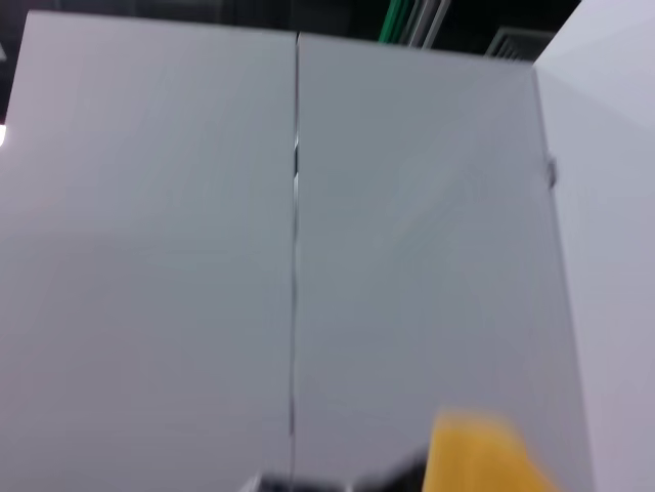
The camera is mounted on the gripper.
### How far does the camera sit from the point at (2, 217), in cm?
Approximately 79.8 centimetres.

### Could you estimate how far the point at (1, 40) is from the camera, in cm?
Approximately 262.5 centimetres.

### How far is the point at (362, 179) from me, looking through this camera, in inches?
Approximately 36.0 inches.

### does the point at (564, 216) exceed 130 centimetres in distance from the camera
No.

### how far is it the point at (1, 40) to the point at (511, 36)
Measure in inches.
Approximately 91.3 inches.

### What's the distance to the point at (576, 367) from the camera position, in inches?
Approximately 33.4 inches.

